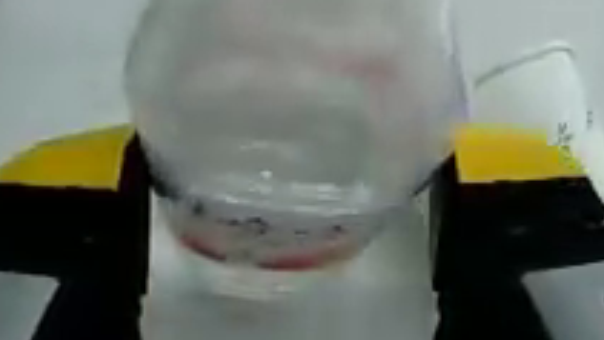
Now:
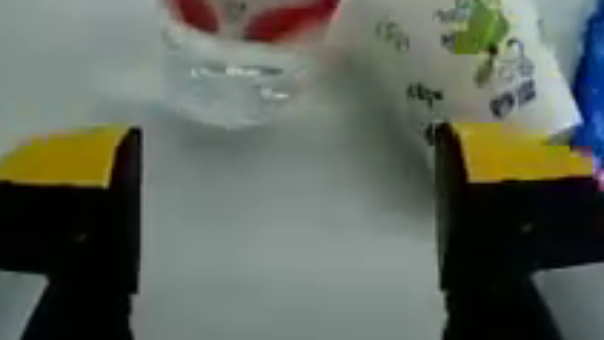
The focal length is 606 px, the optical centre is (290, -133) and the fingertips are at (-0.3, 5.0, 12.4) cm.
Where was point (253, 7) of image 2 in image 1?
[260, 254]
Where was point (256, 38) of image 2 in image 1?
[272, 268]
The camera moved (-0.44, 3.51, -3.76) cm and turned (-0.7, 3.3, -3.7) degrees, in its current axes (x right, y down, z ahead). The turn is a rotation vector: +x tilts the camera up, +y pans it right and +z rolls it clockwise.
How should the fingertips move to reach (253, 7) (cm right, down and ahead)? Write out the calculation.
Same point in image 1: (260, 254)
Lens distortion: too large to triangulate
Estimated depth ≈ 14.1 cm
Right of the camera = (x − centre x) × depth / focal length = (253 − 290) × 14.1 / 606 = -0.9 cm
Down from the camera = (y − centre y) × depth / focal length = (7 − (-133)) × 14.1 / 606 = 3.3 cm
From the fingertips = (right, down, depth) − fingertips = (-0.9, 3.3, 14.1) − (-0.3, 5.0, 12.4) = (-0.6, -1.7, 1.7) cm
Would closing now pinch that exact spot? no
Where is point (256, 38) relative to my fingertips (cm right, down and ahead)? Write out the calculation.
Same point in image 1: (272, 268)
Lens distortion: too large to triangulate
Estimated depth ≈ 15.0 cm
Right of the camera ≈ -0.9 cm
Down from the camera ≈ 4.4 cm
From the fingertips = (right, down, depth) − fingertips = (-0.9, 4.4, 15.0) − (-0.3, 5.0, 12.4) = (-0.6, -0.6, 2.6) cm
Would closing now pinch that exact spot? no
